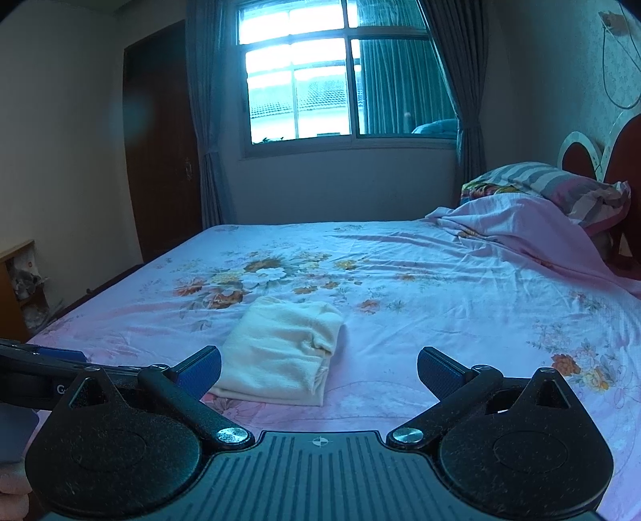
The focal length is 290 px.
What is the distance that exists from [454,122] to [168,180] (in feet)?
8.238

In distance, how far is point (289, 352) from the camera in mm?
474

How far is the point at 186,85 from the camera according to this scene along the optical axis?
6.387 feet

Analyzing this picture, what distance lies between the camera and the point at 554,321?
50.2 cm

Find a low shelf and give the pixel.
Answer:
[16,289]

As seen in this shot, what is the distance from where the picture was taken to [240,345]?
479 mm

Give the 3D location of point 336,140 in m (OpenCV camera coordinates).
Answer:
(0.128, -1.004, 2.043)

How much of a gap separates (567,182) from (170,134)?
2.732 meters

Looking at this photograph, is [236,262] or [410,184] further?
[410,184]

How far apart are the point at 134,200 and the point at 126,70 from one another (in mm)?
1393

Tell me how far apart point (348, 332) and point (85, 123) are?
2940mm

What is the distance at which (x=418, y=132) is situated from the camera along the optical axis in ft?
6.805

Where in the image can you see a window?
[321, 80]

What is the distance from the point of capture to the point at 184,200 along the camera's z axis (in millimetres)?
2335

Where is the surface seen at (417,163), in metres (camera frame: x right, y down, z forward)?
(0.700, -0.813, 1.956)

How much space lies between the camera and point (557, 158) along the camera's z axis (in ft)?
3.748

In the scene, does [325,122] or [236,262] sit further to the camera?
[325,122]

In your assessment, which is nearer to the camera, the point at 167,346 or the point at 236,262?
the point at 167,346

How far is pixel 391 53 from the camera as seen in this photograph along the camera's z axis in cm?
183.1
